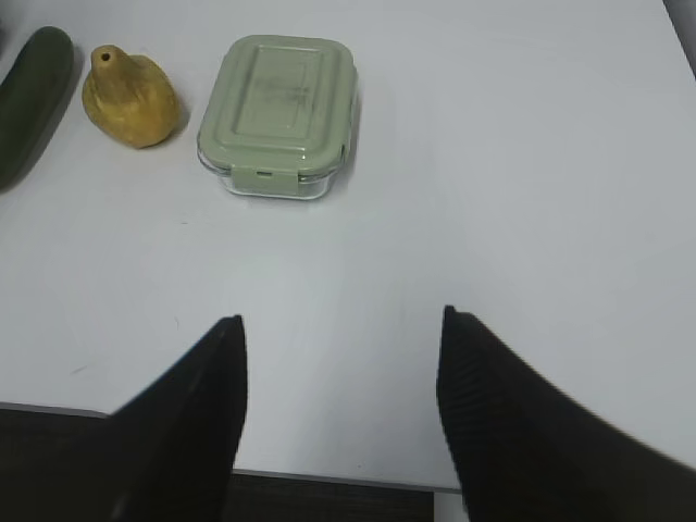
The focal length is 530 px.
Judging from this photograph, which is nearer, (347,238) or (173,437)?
(173,437)

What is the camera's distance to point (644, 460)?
0.221ft

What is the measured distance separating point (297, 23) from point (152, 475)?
1.732 feet

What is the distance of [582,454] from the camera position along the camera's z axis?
0.225 feet

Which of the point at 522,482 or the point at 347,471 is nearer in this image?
the point at 522,482

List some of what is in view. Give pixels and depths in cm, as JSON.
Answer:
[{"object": "lunch box", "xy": [277, 114], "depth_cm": 38.0}]

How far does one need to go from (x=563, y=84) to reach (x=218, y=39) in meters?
0.327

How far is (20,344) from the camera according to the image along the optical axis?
34.3 cm

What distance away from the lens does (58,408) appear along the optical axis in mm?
322

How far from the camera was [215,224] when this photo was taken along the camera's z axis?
1.307 feet

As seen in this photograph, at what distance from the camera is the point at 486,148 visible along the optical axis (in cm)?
44.7

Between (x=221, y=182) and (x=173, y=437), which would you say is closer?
(x=173, y=437)

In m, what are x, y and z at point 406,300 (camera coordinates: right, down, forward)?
(0.038, 0.041, 0.368)

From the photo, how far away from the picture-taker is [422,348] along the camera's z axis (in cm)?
35.0

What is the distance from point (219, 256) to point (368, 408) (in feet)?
0.493

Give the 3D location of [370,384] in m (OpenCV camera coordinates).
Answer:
(0.012, 0.090, 0.336)

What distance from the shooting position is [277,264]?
38.1 cm

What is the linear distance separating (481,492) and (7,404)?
327mm
